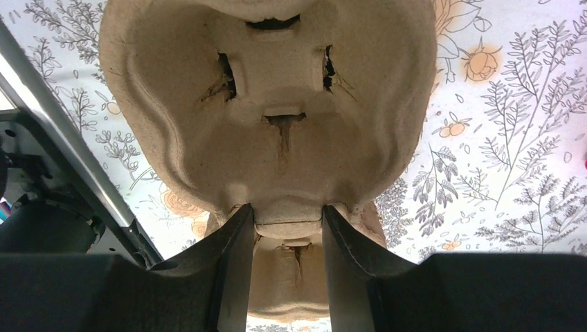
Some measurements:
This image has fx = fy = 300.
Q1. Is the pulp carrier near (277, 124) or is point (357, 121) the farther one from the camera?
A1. the pulp carrier near (277, 124)

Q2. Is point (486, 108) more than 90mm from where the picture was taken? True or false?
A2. true

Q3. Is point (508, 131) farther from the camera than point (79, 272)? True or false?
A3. true

